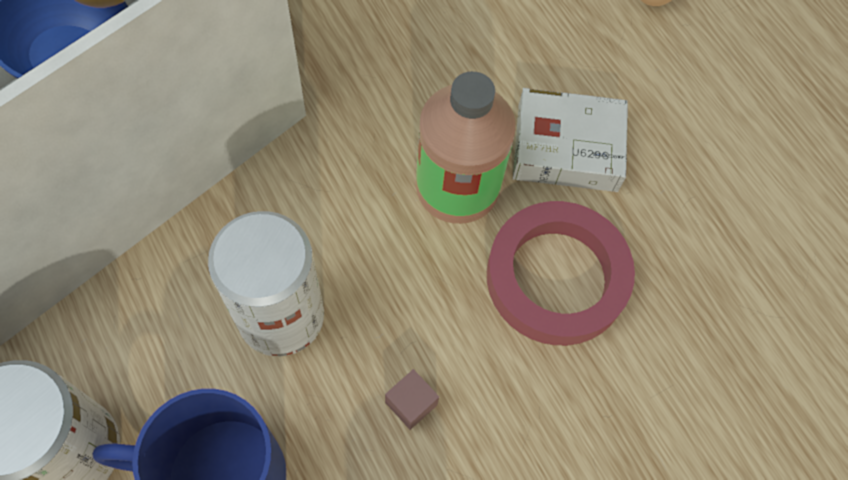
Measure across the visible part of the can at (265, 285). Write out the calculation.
True span ≈ 6.1 cm
Edge pixels: (226, 305), (313, 261)
Apparent span = sqrt((313 - 226)^2 + (305 - 261)^2) = 97 px
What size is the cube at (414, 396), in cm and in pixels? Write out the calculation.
True span ≈ 3.1 cm
Edge pixels: (395, 414), (427, 384)
Apparent span = sqrt((427 - 395)^2 + (414 - 384)^2) = 44 px
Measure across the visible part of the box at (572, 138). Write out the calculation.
True span ≈ 7.8 cm
Edge pixels: (567, 185), (577, 94)
Apparent span = sqrt((577 - 567)^2 + (185 - 94)^2) = 92 px
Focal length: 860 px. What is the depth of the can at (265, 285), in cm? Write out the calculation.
Depth = focal length * true span / apparent span = 860 * 6.1 / 97 = 54.1 cm
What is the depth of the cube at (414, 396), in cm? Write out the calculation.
Depth = focal length * true span / apparent span = 860 * 3.1 / 44 = 60.6 cm
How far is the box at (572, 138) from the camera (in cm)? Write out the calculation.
Depth = focal length * true span / apparent span = 860 * 7.8 / 92 = 72.9 cm
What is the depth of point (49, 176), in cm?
54.6
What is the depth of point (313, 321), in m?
0.620
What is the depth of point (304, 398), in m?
0.637
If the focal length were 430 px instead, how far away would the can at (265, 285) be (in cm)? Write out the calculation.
Depth = focal length * true span / apparent span = 430 * 6.1 / 97 = 27.0 cm
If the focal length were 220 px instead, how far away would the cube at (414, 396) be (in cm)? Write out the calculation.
Depth = focal length * true span / apparent span = 220 * 3.1 / 44 = 15.5 cm
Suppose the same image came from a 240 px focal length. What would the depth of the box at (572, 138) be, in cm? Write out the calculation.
Depth = focal length * true span / apparent span = 240 * 7.8 / 92 = 20.3 cm
